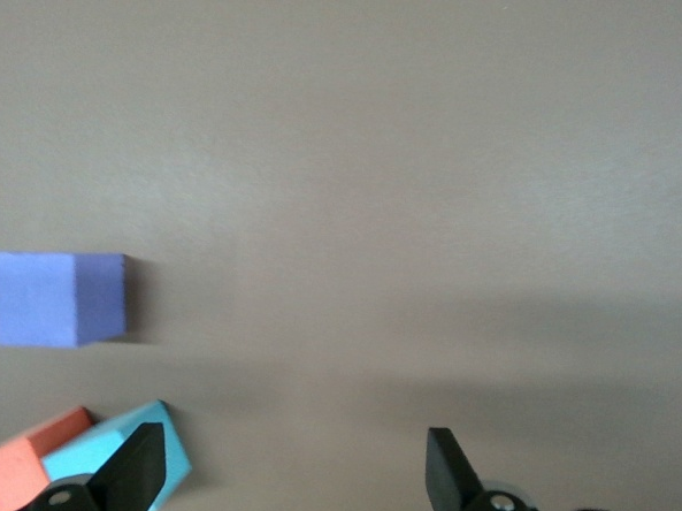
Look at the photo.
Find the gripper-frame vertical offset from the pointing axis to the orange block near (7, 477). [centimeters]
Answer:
The up/down move of the end effector in its own frame that lines it up with the orange block near (7, 477) is 8.3 cm down.
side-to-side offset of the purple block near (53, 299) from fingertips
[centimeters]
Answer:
Around 16.6 cm left.
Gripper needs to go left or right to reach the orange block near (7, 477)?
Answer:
For the orange block near (7, 477), it's left.
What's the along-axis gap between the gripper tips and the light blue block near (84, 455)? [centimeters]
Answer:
It's 12.3 cm.
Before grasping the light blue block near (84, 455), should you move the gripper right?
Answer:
nope
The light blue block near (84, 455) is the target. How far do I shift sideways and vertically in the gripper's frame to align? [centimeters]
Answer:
Move the gripper 14.9 cm left and 6.4 cm down.
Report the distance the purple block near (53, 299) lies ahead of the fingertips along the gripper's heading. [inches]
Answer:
Something like 5.0 in.
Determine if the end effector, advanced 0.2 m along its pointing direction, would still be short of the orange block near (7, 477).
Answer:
nope
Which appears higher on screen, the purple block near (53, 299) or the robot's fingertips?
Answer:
The purple block near (53, 299) is higher in the shot.
